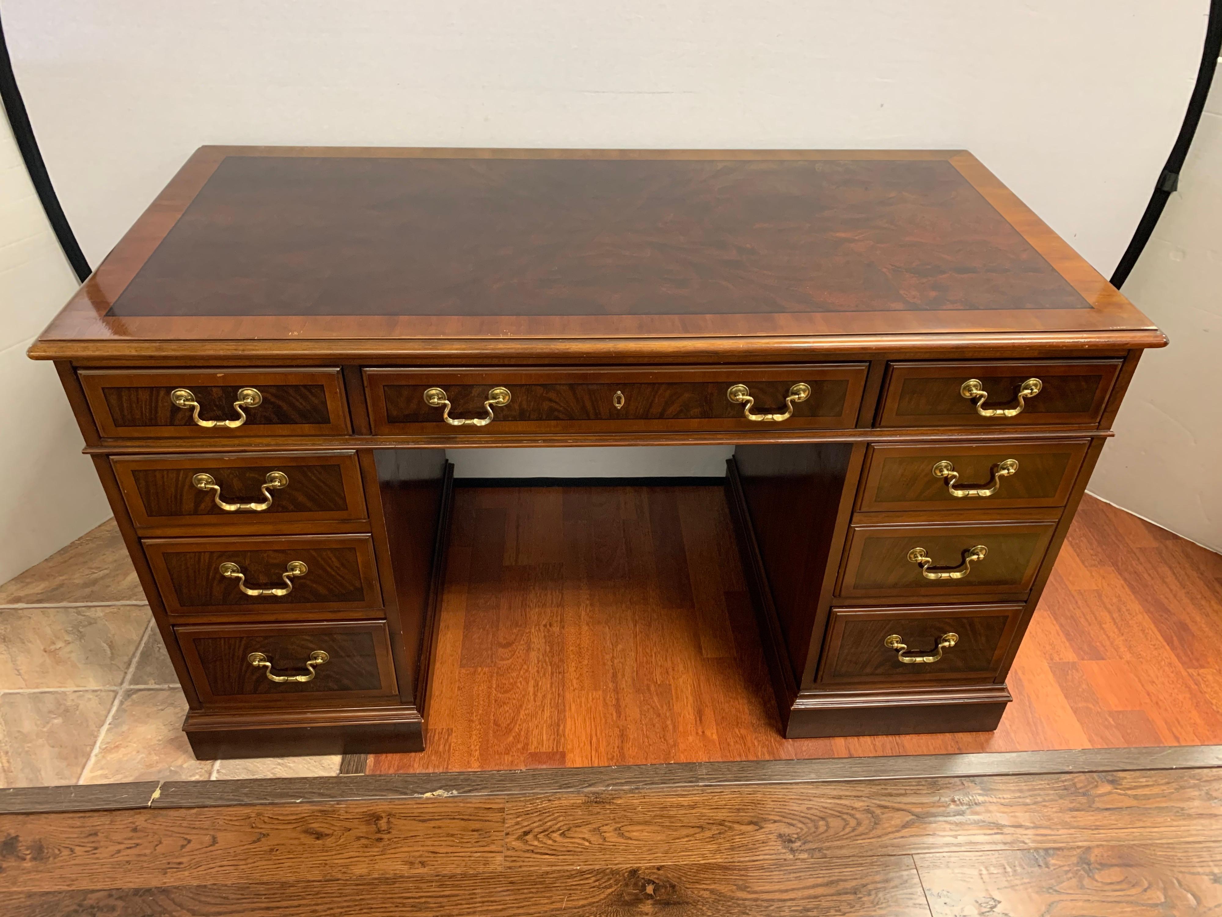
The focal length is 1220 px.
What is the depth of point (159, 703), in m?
2.10
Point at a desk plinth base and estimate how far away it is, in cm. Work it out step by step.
Pixel: (305, 733)
Opposite edges: (187, 735), (422, 728)
Apparent size = sqrt((422 - 187)^2 + (735 - 728)^2) = 235 px
Real size: about 38.5 cm
Distance = focal length * real size / apparent size = 1220 * 38.5 / 235 = 199.9 cm
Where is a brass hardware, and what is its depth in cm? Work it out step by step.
Pixel: (235, 506)
Opposite edges: (192, 484), (287, 486)
Apparent size = sqrt((287 - 192)^2 + (486 - 484)^2) = 95 px
Real size: about 13.3 cm
Distance = focal length * real size / apparent size = 1220 * 13.3 / 95 = 170.8 cm
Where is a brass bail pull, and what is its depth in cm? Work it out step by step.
Pixel: (237, 406)
Opposite edges: (174, 405), (261, 404)
Apparent size = sqrt((261 - 174)^2 + (405 - 404)^2) = 87 px
Real size: about 11.4 cm
Distance = focal length * real size / apparent size = 1220 * 11.4 / 87 = 159.9 cm
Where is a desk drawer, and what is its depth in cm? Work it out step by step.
Pixel: (615, 400)
Opposite edges: (369, 404), (861, 396)
Apparent size = sqrt((861 - 369)^2 + (404 - 396)^2) = 492 px
Real size: about 66.7 cm
Distance = focal length * real size / apparent size = 1220 * 66.7 / 492 = 165.4 cm
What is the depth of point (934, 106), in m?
2.10
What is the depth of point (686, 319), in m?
1.62
